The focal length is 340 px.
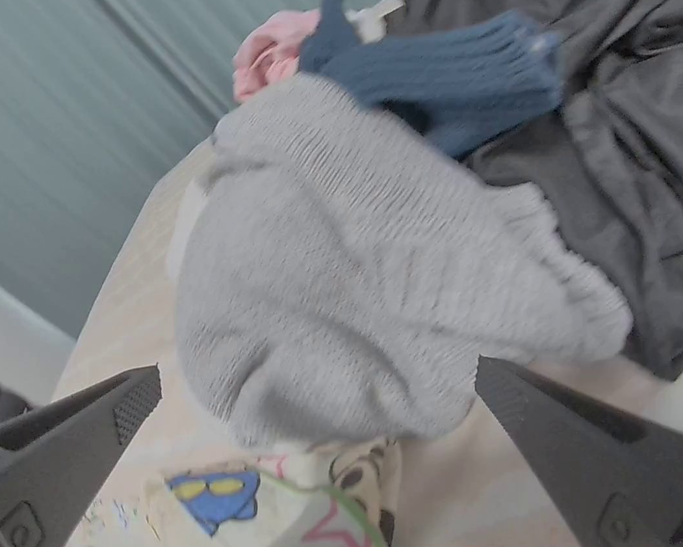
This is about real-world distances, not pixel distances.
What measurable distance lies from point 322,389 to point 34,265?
1.990 m

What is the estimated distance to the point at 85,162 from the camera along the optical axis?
1106mm

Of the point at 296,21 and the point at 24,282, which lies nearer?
the point at 296,21

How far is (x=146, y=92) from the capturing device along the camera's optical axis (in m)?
0.989

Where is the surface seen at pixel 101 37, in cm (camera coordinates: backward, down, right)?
(-80.8, -79.2, -84.4)

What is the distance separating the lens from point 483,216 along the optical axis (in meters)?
0.103

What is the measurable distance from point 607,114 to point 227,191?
0.187 meters

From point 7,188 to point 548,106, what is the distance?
6.145 feet

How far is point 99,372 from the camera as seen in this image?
373 mm

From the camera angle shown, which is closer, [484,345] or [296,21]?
[484,345]

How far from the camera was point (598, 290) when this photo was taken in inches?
3.68

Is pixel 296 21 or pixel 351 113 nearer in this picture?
pixel 351 113

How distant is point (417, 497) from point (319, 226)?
0.108m

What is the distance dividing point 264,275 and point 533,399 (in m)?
0.099

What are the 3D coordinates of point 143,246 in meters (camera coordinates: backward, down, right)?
(-0.592, -0.040, -0.384)

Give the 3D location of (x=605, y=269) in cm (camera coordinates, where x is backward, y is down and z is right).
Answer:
(-9.8, 0.3, 8.8)

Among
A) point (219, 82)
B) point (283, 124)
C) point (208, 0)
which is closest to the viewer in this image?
point (283, 124)

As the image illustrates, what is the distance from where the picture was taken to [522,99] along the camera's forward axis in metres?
0.093

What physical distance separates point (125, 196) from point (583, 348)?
1.568 metres

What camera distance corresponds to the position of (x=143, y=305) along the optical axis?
0.403 metres

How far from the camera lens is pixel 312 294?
0.123 m

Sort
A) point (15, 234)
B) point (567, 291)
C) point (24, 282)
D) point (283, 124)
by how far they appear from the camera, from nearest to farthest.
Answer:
point (567, 291) → point (283, 124) → point (15, 234) → point (24, 282)

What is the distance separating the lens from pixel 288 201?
5.26 inches
